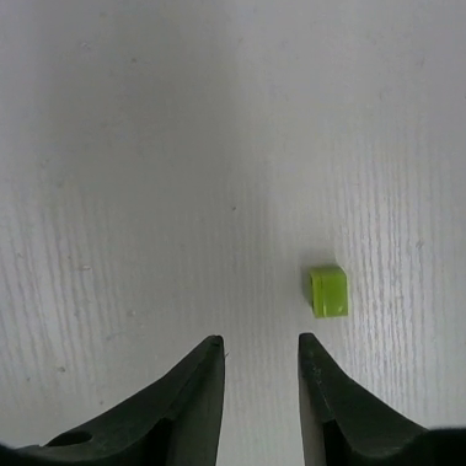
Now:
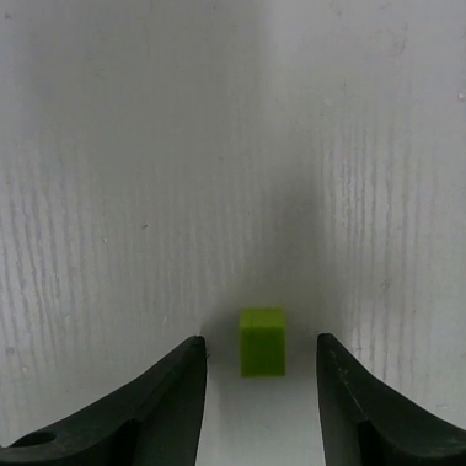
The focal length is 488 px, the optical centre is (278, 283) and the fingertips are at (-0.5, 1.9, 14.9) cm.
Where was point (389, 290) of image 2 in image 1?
[422, 248]
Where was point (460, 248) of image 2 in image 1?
out of view
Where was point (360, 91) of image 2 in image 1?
[392, 98]
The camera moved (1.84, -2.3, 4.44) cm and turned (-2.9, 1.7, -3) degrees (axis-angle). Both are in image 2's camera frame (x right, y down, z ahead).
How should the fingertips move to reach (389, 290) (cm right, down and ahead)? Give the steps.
Same point in image 1: (422, 248)
Lens distortion: small
With the camera's turn undone = (422, 248) rotated by (2.9, -1.7, 3) degrees = (409, 231)
Shift in y = 231 − 290 = -59 px
Pixels from centre = 231 − 283 = -52 px
Depth = (focal length × move down − pixels from centre × move ahead) / shift = (488 × (-2.3) − (-52) × 4.44) / (-59) = (-1122.4 − (-230.88)) / (-59) = -891.52 / (-59) = 15.1 cm
Right of the camera = (x − centre x) × depth / focal length = (389 − 278) × 15.1 / 488 = 3.4 cm
Down from the camera = (y − centre y) × depth / focal length = (290 − 283) × 15.1 / 488 = 0.2 cm
Offset = (right, down, depth) − fingertips = (3.4, 0.2, 15.1) − (-0.5, 1.9, 14.9) = (3.9, -1.7, 0.2) cm
Between the fingers? maybe
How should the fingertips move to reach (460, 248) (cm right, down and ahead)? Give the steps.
Same point in image 1: out of view, so can't triangulate
Estimated depth ≈ 14.8 cm
Right of the camera = (x − centre x) × depth / focal length = (460 − 278) × 14.8 / 488 = 5.5 cm
Down from the camera = (y − centre y) × depth / focal length = (248 − 283) × 14.8 / 488 = -1.1 cm
Offset = (right, down, depth) − fingertips = (5.5, -1.1, 14.8) − (-0.5, 1.9, 14.9) = (6.0, -3.0, -0.1) cm
Between the fingers? no
